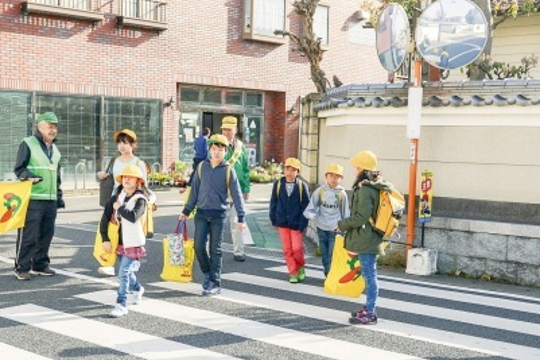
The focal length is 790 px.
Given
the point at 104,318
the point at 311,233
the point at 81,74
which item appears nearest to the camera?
the point at 104,318

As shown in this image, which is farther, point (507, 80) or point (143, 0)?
point (143, 0)

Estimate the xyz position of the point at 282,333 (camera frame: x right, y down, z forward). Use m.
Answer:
(0.11, 1.44, 7.37)

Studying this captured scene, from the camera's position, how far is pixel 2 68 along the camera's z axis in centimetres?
2128

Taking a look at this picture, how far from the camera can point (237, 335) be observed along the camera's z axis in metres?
7.26

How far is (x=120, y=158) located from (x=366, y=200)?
11.1 ft

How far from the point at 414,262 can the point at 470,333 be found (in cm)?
328

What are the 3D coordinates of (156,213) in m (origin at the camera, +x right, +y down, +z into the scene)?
(-2.57, 0.77, 17.88)

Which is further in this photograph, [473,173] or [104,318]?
[473,173]

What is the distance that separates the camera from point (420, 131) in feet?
37.6

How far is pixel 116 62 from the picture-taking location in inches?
953

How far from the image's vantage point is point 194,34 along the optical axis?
26.6 metres

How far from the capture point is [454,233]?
10.9 m

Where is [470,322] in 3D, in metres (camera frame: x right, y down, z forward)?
(2.03, 1.45, 8.07)

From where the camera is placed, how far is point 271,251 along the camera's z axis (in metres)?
12.7

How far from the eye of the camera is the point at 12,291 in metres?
8.89

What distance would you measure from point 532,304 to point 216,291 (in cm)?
363

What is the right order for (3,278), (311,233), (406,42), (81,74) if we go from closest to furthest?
(3,278), (406,42), (311,233), (81,74)

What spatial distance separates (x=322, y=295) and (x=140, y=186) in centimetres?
261

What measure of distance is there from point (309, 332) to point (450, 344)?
129 centimetres

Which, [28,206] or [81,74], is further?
[81,74]

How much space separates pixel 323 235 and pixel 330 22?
2198 centimetres

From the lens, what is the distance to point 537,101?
1039 cm
